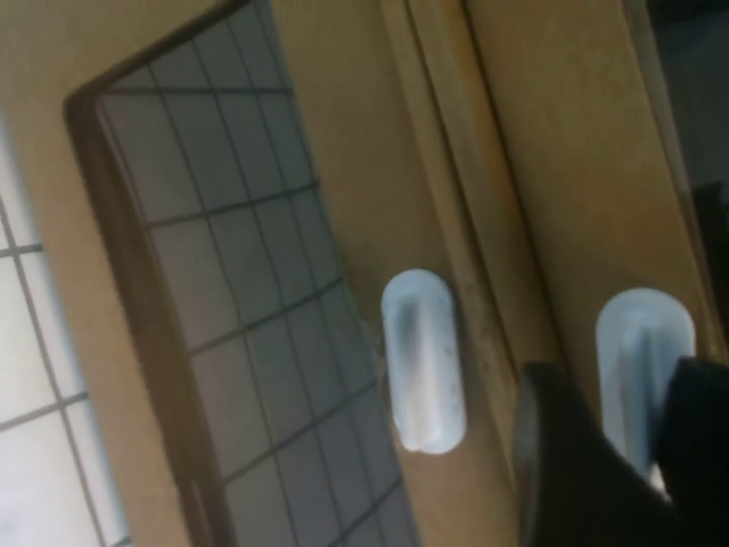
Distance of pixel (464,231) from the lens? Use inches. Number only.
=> 5.5
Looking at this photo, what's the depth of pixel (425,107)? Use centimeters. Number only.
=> 13.5
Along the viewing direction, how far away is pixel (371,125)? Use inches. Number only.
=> 5.7
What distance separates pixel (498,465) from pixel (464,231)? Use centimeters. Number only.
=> 5.2
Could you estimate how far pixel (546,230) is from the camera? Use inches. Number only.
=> 5.3
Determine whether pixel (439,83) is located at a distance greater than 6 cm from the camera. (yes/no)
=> yes
